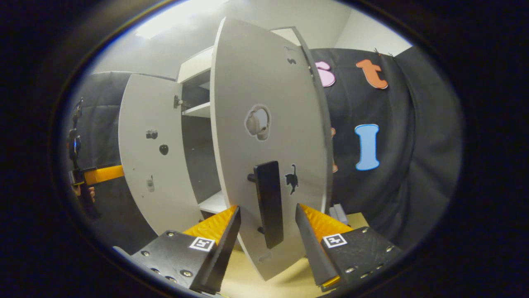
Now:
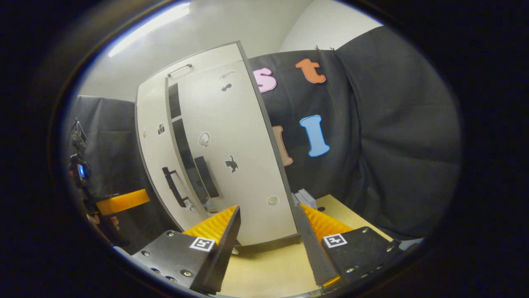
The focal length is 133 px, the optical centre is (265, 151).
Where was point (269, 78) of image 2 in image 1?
[327, 73]
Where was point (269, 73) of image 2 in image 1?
[327, 68]
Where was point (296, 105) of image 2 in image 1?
[354, 109]
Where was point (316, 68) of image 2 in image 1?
[378, 72]
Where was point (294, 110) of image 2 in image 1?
[351, 113]
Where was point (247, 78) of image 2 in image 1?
[306, 68]
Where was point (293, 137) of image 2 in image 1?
[344, 144]
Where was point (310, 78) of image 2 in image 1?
[372, 81]
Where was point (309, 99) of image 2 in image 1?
[368, 105]
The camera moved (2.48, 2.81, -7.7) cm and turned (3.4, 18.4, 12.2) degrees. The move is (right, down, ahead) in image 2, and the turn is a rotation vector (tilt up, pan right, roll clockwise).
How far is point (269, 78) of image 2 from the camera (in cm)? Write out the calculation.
Same point in image 1: (327, 73)
Lens distortion: too large to triangulate
Depth by eye ≈ 77.0 cm
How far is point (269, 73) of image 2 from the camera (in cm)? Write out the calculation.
Same point in image 1: (327, 68)
Lens distortion: too large to triangulate
Depth by eye ≈ 76.7 cm
